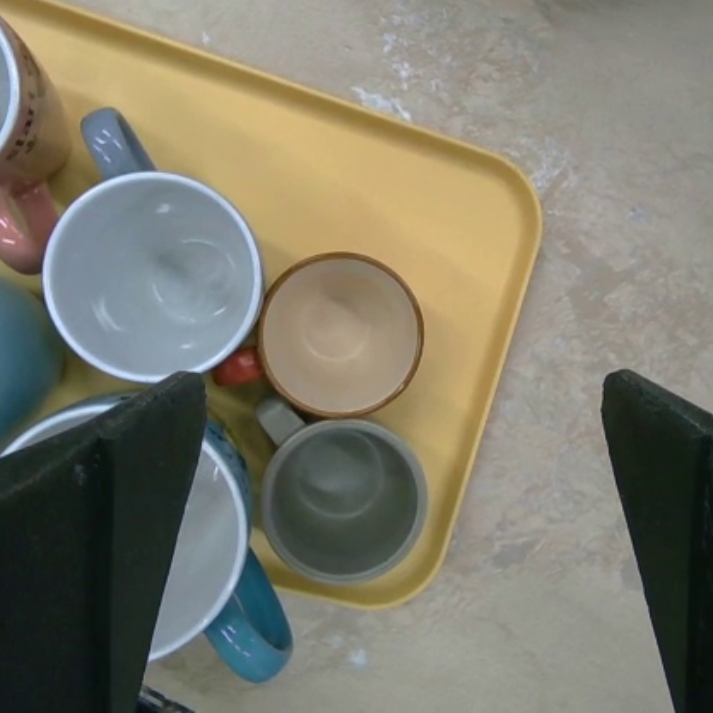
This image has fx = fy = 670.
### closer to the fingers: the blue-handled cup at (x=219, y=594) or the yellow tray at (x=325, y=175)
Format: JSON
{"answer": "blue-handled cup"}

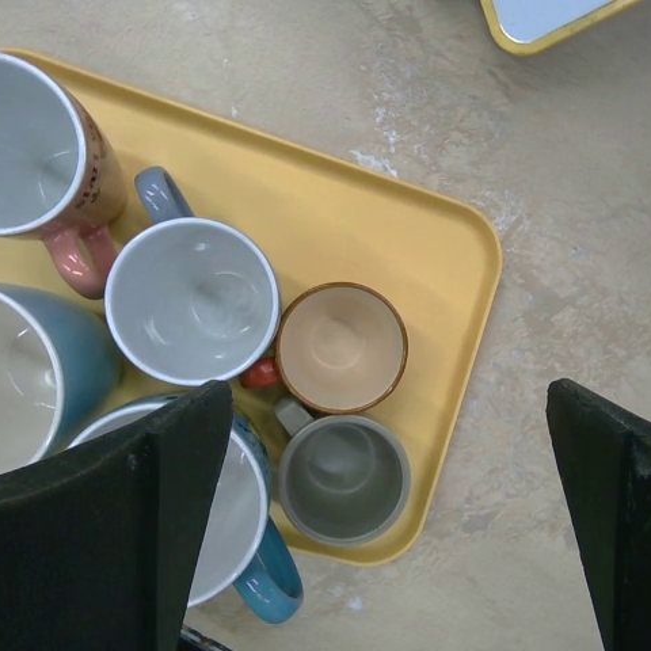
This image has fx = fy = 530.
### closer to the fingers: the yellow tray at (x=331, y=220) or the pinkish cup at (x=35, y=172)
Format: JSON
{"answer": "yellow tray"}

